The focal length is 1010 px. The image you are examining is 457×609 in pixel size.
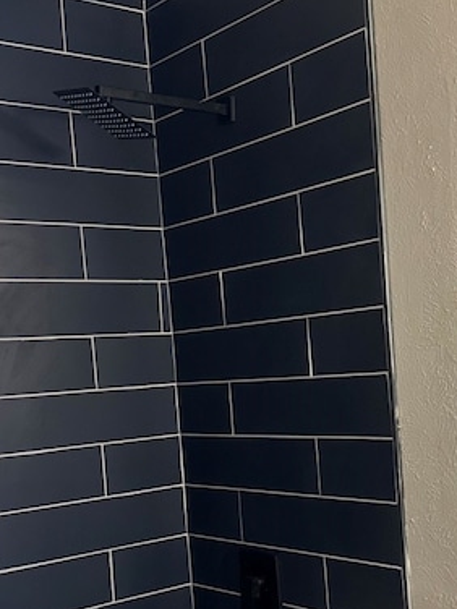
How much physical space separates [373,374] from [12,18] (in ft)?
4.27

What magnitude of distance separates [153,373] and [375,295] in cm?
81

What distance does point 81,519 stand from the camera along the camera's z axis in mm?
2659

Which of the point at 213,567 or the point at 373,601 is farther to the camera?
the point at 213,567

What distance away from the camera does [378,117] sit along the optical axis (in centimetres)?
226

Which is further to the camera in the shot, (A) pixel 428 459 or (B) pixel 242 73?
(B) pixel 242 73

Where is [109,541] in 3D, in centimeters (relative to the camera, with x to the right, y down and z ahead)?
(-32, 64, 269)

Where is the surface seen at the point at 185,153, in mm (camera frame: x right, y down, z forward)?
(-112, -403, 2802)

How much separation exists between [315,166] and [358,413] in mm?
591

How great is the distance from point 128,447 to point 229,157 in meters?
0.82

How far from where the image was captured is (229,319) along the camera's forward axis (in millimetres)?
2664

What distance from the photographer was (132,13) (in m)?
2.91

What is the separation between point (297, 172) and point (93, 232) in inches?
24.6

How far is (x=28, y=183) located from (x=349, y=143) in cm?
86

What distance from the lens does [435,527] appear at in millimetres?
2147

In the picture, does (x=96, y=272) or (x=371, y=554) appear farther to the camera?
(x=96, y=272)

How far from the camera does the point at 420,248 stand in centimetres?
218

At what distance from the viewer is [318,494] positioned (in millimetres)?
2405

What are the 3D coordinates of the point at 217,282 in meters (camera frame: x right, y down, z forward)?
(-0.03, -0.05, 2.70)

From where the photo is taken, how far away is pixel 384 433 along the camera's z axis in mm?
2242

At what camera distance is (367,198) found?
227 centimetres
